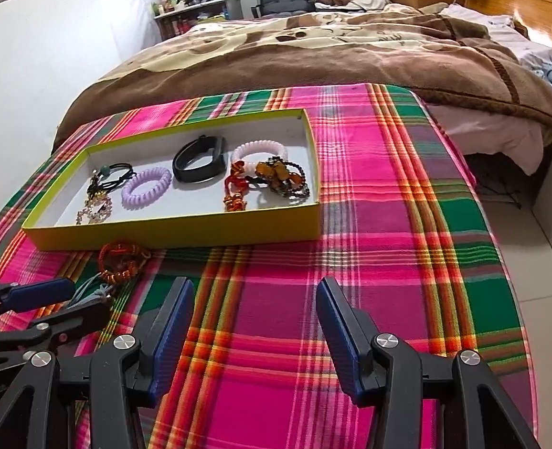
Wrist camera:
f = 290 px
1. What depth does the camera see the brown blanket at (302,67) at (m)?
0.691 m.
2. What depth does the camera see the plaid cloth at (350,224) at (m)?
0.207 m.
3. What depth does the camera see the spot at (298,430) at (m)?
0.118 m.
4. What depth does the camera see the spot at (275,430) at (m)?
0.119 m.
